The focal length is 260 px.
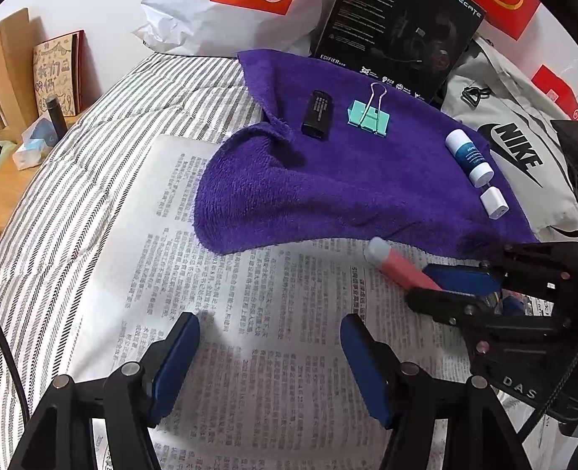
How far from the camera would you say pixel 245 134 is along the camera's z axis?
0.133m

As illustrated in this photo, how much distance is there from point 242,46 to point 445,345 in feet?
1.211

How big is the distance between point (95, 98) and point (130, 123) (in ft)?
1.593

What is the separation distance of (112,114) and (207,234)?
0.560ft

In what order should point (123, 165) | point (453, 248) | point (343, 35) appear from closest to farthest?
1. point (123, 165)
2. point (453, 248)
3. point (343, 35)

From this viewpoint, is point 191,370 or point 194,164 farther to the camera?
point 194,164

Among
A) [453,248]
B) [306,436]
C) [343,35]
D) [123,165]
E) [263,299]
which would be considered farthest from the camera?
[343,35]

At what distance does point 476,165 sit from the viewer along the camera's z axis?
0.817 feet

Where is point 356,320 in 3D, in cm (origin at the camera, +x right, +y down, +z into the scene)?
(3.0, 3.7, 10.6)

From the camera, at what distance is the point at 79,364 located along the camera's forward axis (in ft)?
0.267

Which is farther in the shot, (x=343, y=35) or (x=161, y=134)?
(x=343, y=35)

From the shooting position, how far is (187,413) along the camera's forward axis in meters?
0.088

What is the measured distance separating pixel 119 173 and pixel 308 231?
134mm

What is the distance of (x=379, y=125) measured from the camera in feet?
0.780

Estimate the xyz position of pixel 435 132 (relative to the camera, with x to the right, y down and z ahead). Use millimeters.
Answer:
(202, -142, 293)

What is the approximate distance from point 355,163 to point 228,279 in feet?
0.464

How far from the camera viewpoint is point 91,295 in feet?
0.335

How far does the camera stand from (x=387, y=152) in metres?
0.231

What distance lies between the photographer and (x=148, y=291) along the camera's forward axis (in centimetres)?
11.3

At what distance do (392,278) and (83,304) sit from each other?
0.183 m

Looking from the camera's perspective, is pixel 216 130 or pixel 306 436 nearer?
pixel 306 436

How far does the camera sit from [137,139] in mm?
167

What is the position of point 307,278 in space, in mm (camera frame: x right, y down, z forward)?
(10, 24, 144)
